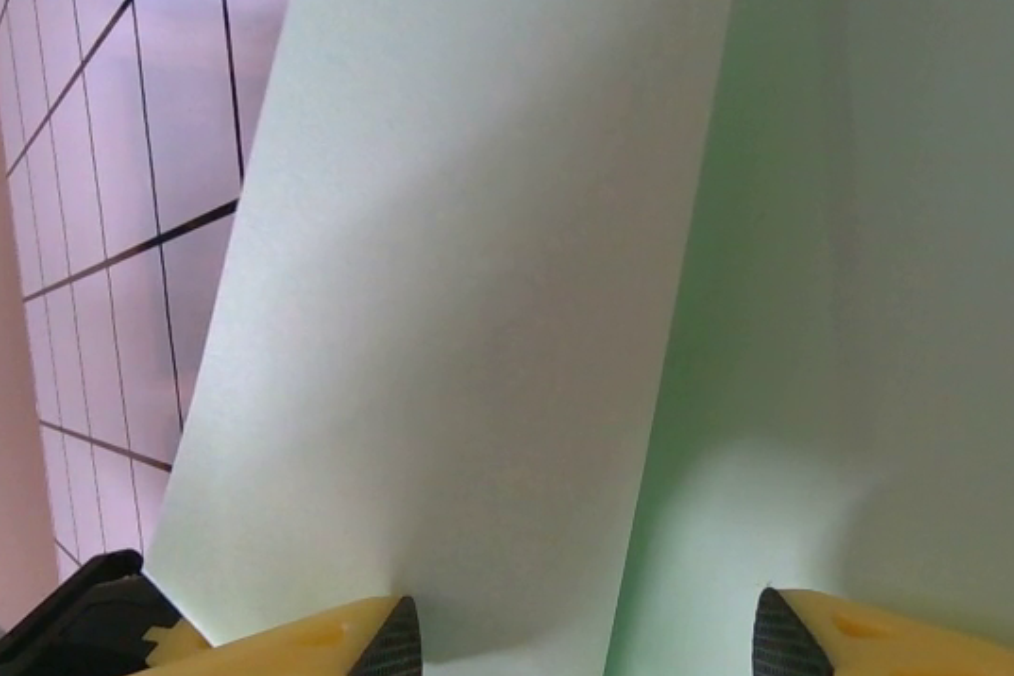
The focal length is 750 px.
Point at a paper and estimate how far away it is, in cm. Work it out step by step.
Position in the image: (431, 372)
Endpoints: (223, 280), (660, 365)
Span in the image = sqrt((660 - 223)**2 + (365 - 280)**2) = 445 px
Real span ~ 6.4 cm
Distance = focal length * real span / span in the image = 750 * 6.4 / 445 = 10.8 cm
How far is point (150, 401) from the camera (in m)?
0.35
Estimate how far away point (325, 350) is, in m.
0.10
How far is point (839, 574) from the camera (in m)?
0.10
